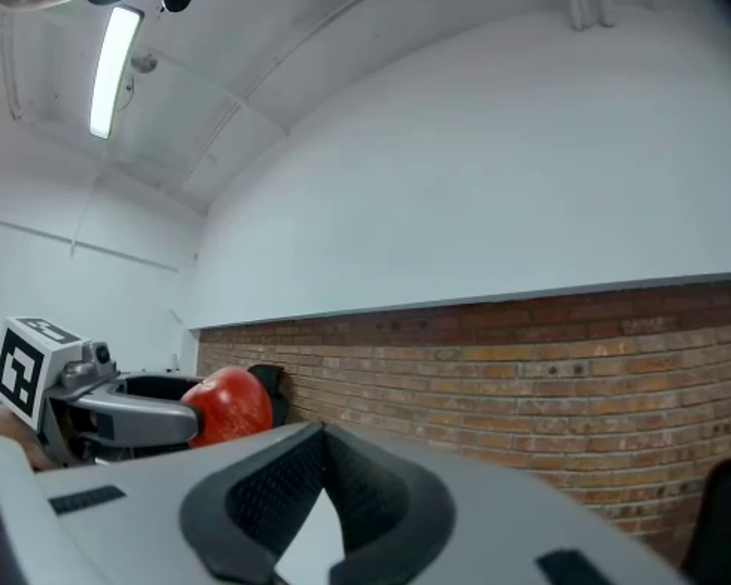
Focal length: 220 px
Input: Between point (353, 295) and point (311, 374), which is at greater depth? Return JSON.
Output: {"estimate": "point (311, 374)"}
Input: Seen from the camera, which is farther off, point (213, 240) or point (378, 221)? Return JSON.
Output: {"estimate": "point (213, 240)"}
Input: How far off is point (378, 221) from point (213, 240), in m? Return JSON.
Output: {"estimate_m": 1.978}
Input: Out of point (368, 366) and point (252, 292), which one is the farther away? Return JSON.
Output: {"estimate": "point (252, 292)"}
